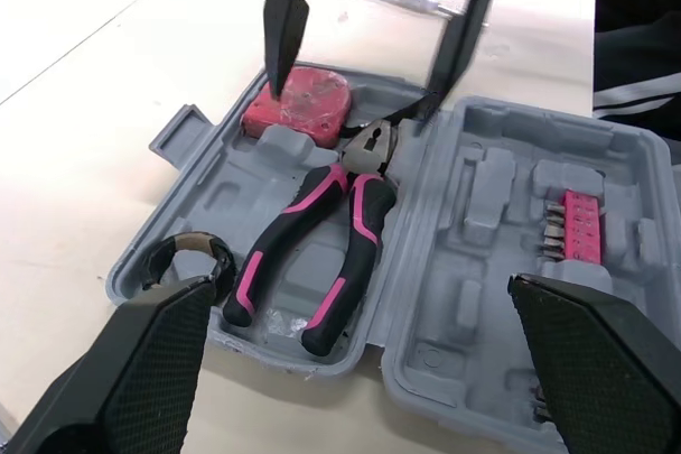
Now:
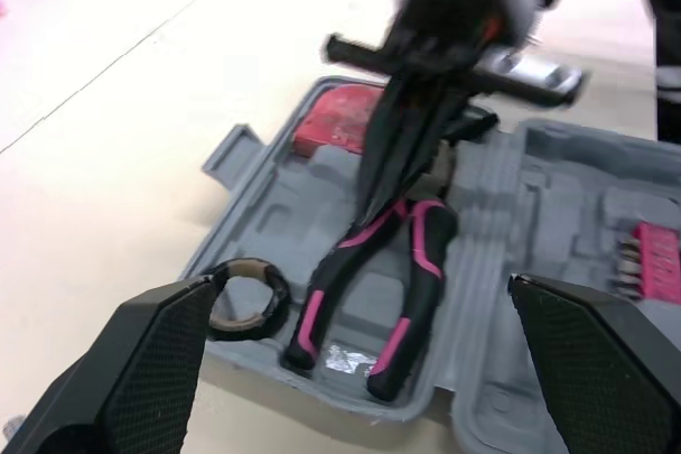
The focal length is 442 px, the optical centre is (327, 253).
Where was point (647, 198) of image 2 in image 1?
[575, 170]
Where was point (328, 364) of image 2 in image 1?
[271, 330]
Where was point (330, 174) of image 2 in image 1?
[277, 152]
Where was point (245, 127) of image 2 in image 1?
[193, 107]
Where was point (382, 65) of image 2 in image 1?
moved
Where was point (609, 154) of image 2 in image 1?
[542, 129]
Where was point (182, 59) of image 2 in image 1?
[138, 47]
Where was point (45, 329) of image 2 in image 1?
out of view
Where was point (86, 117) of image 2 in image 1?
[41, 103]
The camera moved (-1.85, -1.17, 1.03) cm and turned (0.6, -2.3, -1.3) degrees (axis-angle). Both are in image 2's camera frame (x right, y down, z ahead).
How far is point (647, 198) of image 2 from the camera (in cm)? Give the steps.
Match in image 1: (575, 170)
Lens distortion: too large to triangulate
Estimated depth ≈ 22.0 cm
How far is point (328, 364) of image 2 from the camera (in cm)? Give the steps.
Match in image 1: (271, 330)
Lens distortion: small
Corrected for the turn = (271, 330) rotated by (-0.6, 2.3, 1.3) degrees = (287, 333)
Parallax in x = 287 - 328 = -41 px
Pixels from centre = 287 - 327 = -40 px
Depth = (focal length × move right - pixels from centre × move ahead) / parallax = (442 × (-1.85) - (-40) × 1.03) / (-41) = (-817.7 - (-41.2)) / (-41) = -776.5 / (-41) = 18.9 cm
